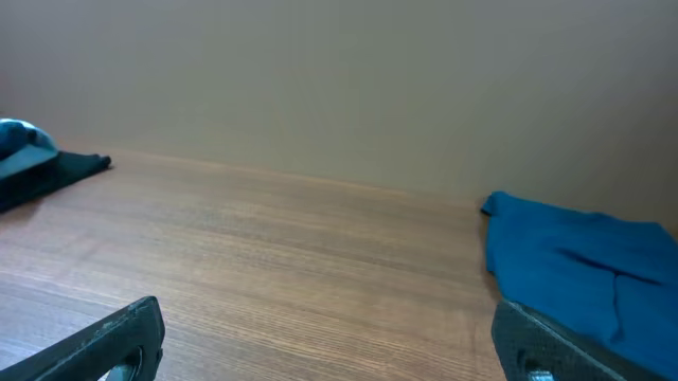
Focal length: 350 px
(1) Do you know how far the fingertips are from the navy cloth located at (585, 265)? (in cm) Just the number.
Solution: 43.4
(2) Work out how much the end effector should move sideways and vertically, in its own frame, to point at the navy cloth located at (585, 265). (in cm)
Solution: 29.6 to the right, then 17.9 down
